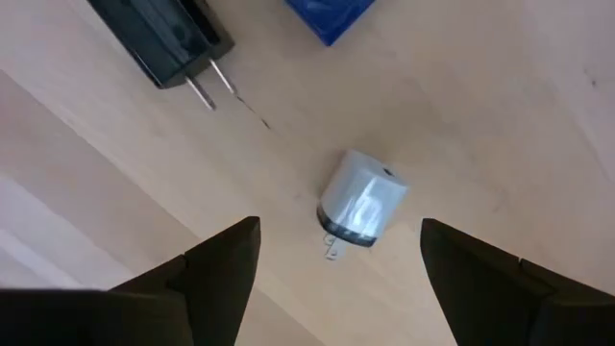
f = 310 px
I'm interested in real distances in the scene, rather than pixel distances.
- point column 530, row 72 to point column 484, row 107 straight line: 2.4 cm
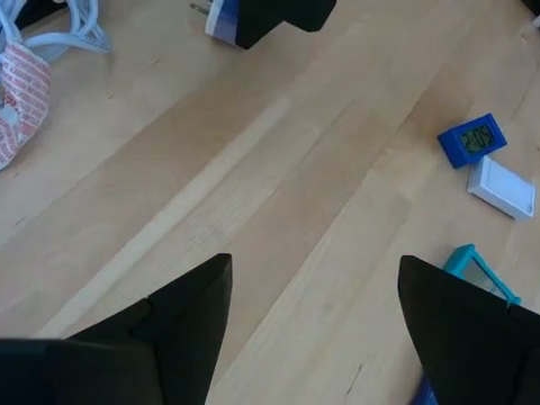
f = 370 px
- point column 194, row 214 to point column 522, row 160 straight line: 33.6 cm
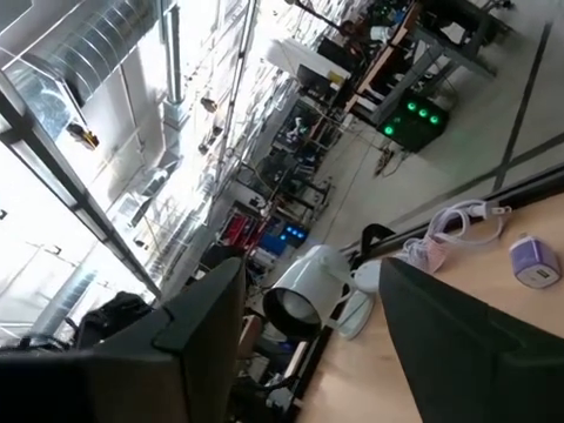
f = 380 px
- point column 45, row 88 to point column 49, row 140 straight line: 58.6 cm
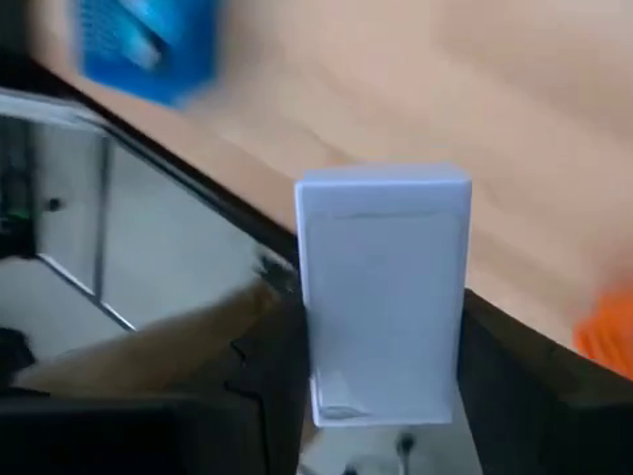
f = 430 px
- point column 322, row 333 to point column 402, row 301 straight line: 1.9 cm
